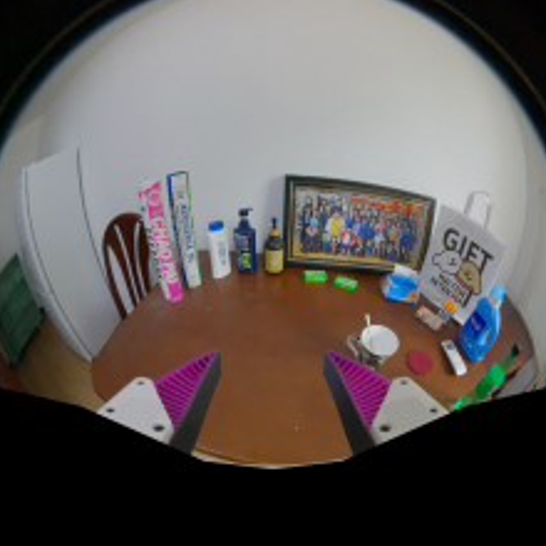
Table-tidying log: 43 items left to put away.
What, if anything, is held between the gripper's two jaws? Nothing is held, as the jaws are open and empty.
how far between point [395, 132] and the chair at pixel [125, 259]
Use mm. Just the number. 1309
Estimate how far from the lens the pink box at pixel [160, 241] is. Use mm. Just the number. 556
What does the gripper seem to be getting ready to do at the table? It seems to be getting ready to pick up or move one of the items on the table.
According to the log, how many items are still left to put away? 43 items
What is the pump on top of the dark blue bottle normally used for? It is pressed to dispense the liquid inside the bottle.
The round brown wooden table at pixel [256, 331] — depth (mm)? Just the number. 582
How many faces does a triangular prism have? A triangular prism has five faces.
